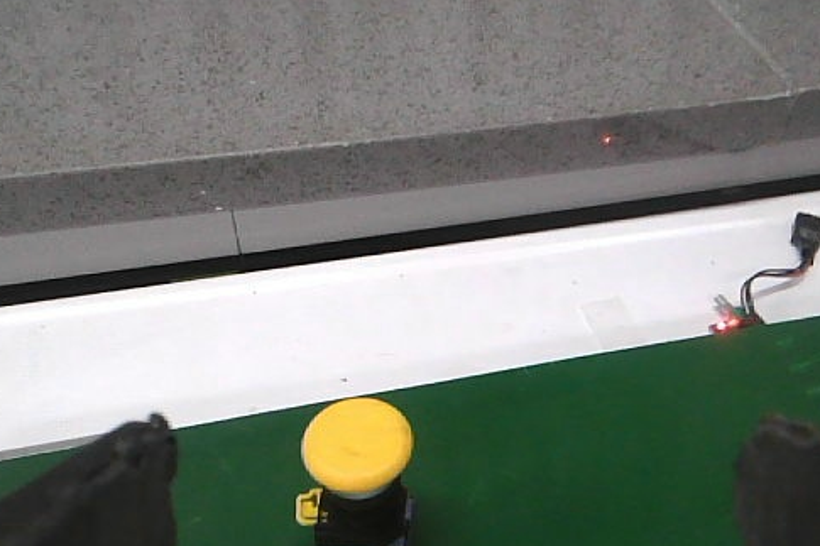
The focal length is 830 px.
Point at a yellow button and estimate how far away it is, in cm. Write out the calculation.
Position in the image: (357, 442)
Opposite edges: (320, 482), (394, 408)
Size in the image = sqrt((394 - 320)**2 + (482 - 408)**2) = 105 px
Physical size ~ 3.5 cm
Depth = focal length * physical size / size in the image = 830 * 3.5 / 105 = 27.7 cm
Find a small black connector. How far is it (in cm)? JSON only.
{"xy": [809, 229], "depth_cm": 58.7}
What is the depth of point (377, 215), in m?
0.562
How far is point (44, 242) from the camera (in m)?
0.513
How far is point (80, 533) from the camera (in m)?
0.080
